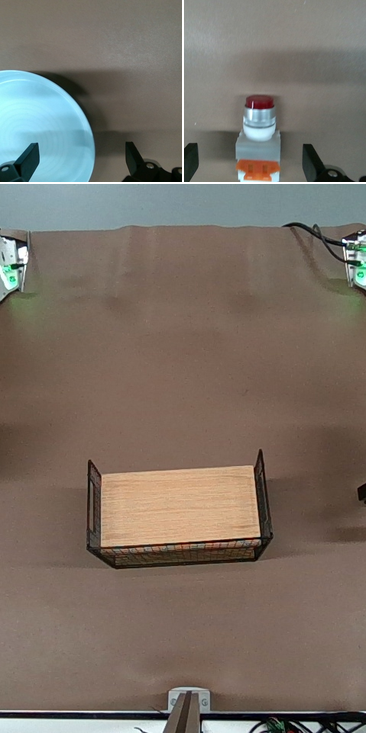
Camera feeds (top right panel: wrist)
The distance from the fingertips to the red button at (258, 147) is 0.024 m.
